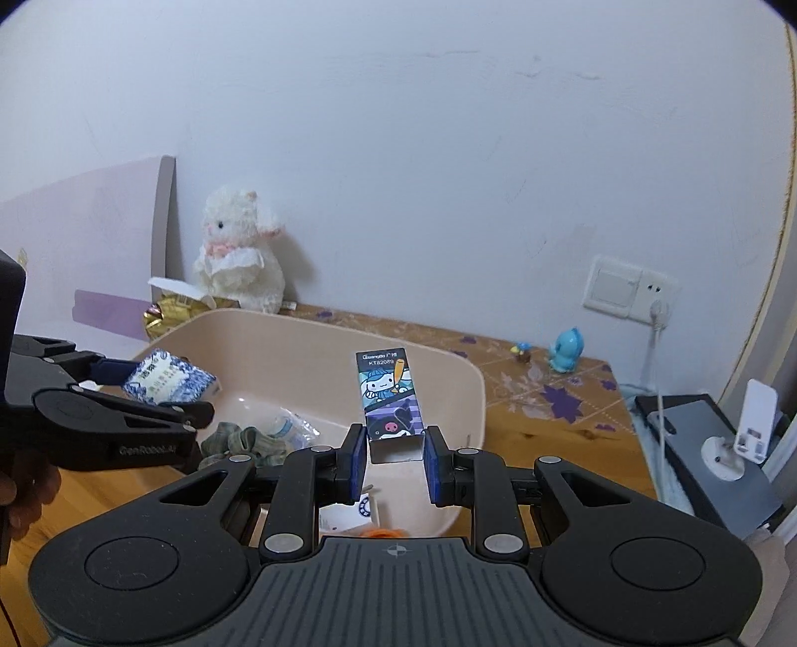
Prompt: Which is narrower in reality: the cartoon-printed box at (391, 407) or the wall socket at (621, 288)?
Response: The cartoon-printed box.

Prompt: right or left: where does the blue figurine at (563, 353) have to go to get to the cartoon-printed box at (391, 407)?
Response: Left.

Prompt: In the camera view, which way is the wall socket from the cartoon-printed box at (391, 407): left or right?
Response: Right.

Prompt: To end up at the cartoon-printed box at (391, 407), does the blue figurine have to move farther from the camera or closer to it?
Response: Closer.

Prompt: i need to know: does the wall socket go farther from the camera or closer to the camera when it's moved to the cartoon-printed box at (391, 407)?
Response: Closer.

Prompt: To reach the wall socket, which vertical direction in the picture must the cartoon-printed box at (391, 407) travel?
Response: Up.

